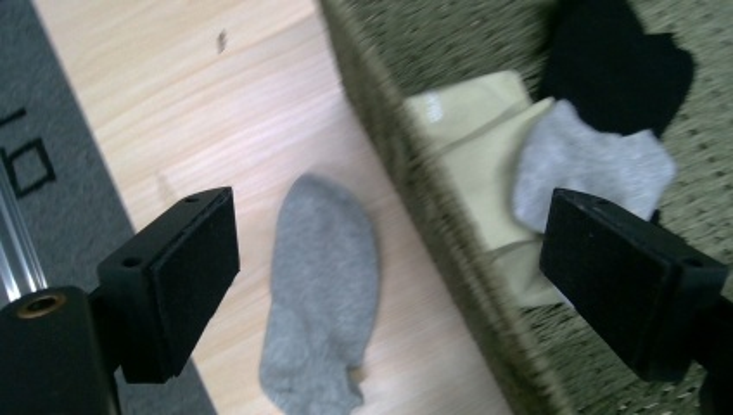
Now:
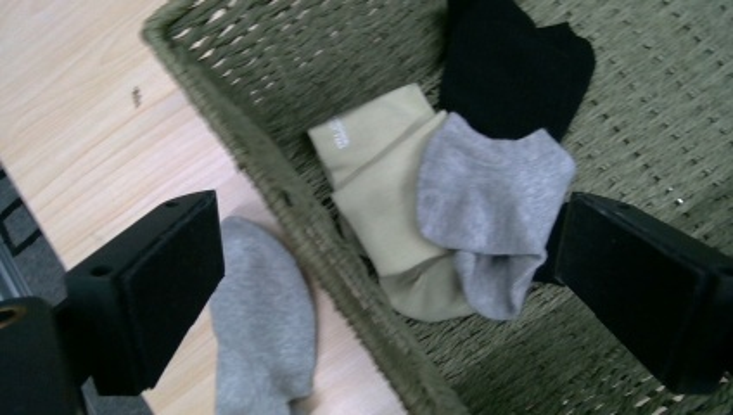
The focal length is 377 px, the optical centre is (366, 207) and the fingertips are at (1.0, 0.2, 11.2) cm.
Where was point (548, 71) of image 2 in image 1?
[653, 77]
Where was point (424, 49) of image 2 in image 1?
[522, 39]
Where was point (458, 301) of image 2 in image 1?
[532, 290]
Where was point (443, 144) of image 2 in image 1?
[547, 130]
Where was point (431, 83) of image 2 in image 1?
[527, 73]
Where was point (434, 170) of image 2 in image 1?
[534, 154]
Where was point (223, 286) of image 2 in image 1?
[290, 244]
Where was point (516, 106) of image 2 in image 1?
[617, 105]
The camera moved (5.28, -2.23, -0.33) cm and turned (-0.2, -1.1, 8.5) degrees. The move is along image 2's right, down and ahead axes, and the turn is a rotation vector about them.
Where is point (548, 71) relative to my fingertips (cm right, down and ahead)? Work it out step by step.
Match in image 1: (653, 77)
Lens distortion: small
Corrected for the turn = (653, 77) rotated by (0.2, 1.1, -8.5) degrees = (642, 31)
Parallax in x = 642 - 548 = 94 px
Pixels from centre = 642 - 366 = 276 px
Depth = (focal length * move right - pixels from centre * move ahead) / parallax = (377 * 5.28 - 276 * (-0.33)) / 94 = (1990.56 - (-91.08)) / 94 = 2081.64 / 94 = 22.1 cm
Right of the camera ~ 10.8 cm
Down from the camera ~ -8.1 cm
From the fingertips = (right, down, depth) - fingertips = (10.8, -8.1, 22.1) - (1.0, 0.2, 11.2) = (9.8, -8.3, 10.9) cm
Between the fingers? no
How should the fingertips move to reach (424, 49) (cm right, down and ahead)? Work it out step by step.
Match in image 1: (522, 39)
Lens distortion: small
Corrected for the turn = (522, 39) rotated by (0.2, 1.1, -8.5) degrees = (504, 14)
Parallax in x = 504 - 424 = 80 px
Pixels from centre = 504 - 366 = 138 px
Depth = (focal length * move right - pixels from centre * move ahead) / parallax = (377 * 5.28 - 138 * (-0.33)) / 80 = (1990.56 - (-45.54)) / 80 = 2036.1 / 80 = 25.5 cm
Right of the camera = (x - centre x) * depth / focal length = (424 - 366) * 25.5 / 377 = 3.9 cm
Down from the camera = (y - centre y) * depth / focal length = (49 - 207) * 25.5 / 377 = -10.7 cm
From the fingertips = (right, down, depth) - fingertips = (3.9, -10.7, 25.5) - (1.0, 0.2, 11.2) = (2.9, -10.9, 14.3) cm
Between the fingers? no
